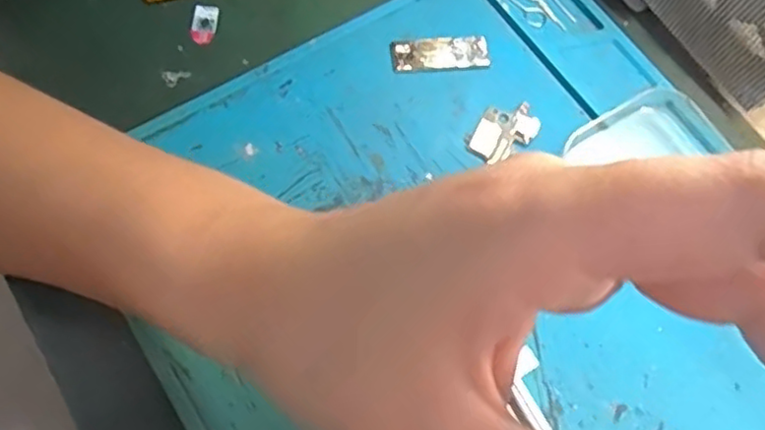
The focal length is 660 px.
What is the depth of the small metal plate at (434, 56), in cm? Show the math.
Edge pixels: (390, 57), (489, 51)
Real size ≈ 4.4 cm
Size in pixels = √((489 - 390)² + (57 - 51)²) = 99 px
Depth = focal length × real size / size in pixels = 660 × 4.4 / 99 = 29.3 cm
